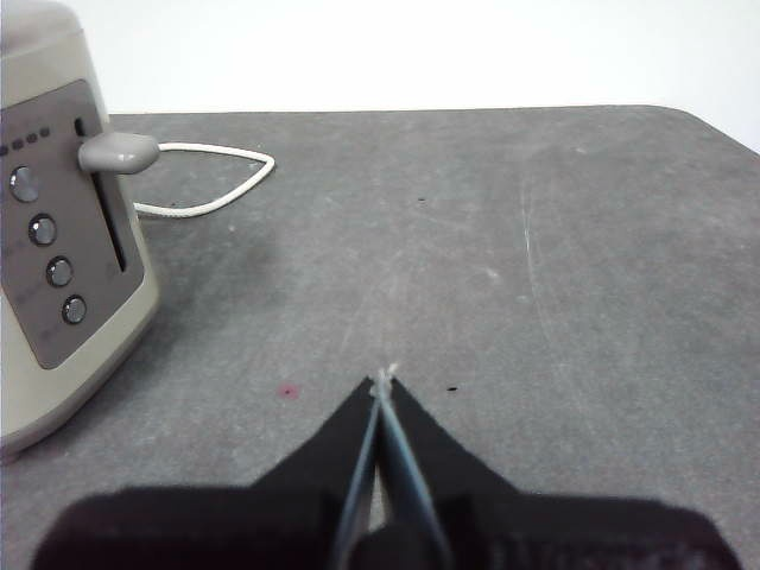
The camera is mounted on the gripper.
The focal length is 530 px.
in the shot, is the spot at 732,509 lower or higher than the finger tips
Lower.
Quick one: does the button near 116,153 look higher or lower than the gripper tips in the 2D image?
Higher.
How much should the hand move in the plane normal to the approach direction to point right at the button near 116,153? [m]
Left by 0.123 m and up by 0.039 m.
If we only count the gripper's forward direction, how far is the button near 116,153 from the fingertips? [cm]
13.4 cm.
